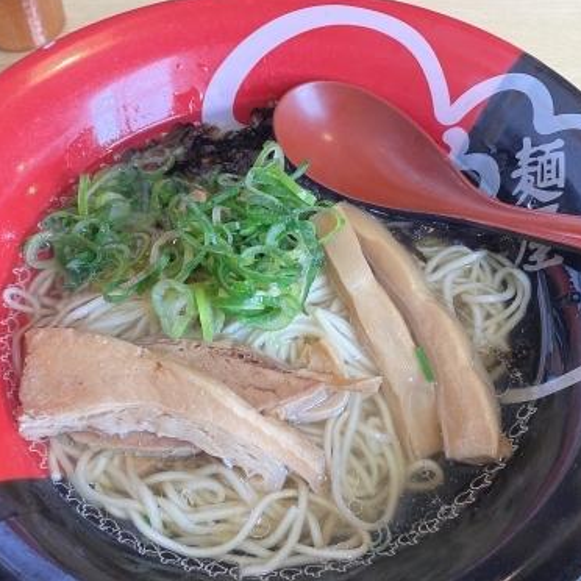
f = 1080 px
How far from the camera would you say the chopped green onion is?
11.7 inches
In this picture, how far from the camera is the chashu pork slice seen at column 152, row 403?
11.3 inches
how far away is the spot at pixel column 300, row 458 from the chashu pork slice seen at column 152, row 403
1.7 inches
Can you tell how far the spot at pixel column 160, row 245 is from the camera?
12.2 inches
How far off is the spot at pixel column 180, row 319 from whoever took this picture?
11.9 inches
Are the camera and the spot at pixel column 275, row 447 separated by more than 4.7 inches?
Yes
